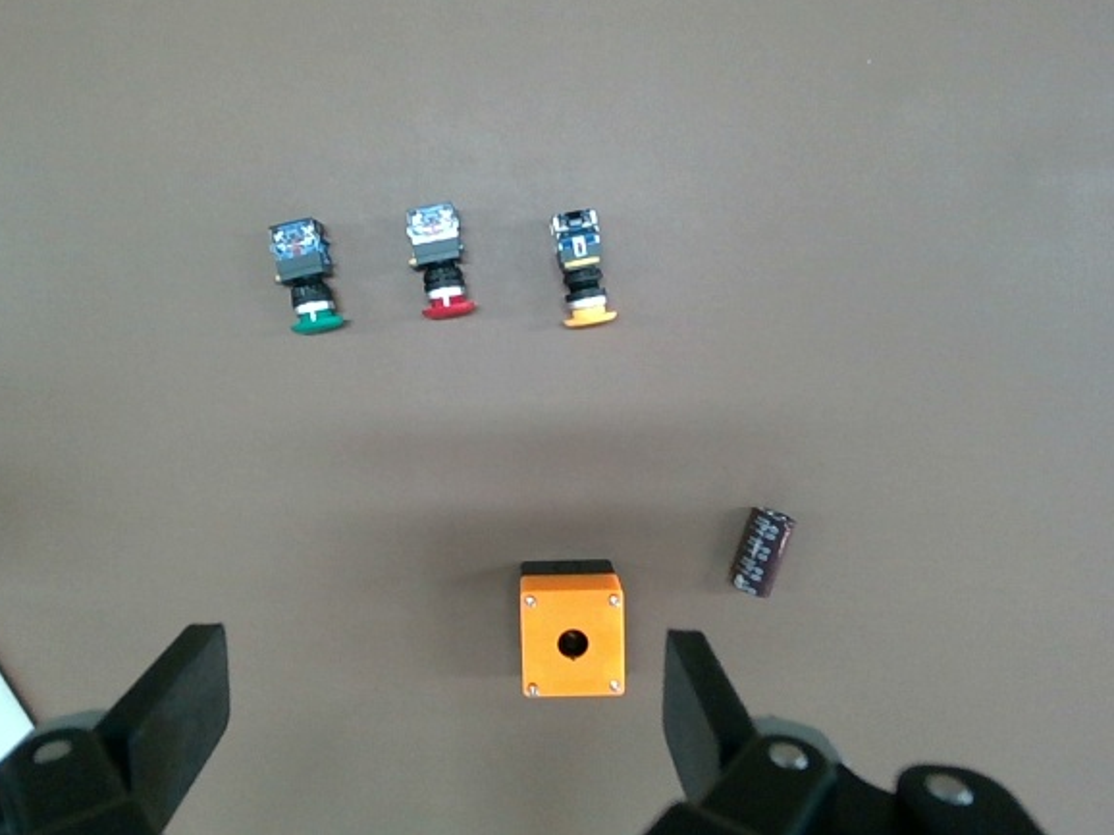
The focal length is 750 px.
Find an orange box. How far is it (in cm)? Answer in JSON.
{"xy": [571, 600], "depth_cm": 52.0}
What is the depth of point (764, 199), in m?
0.547
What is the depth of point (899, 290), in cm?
55.2
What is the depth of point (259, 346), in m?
0.567
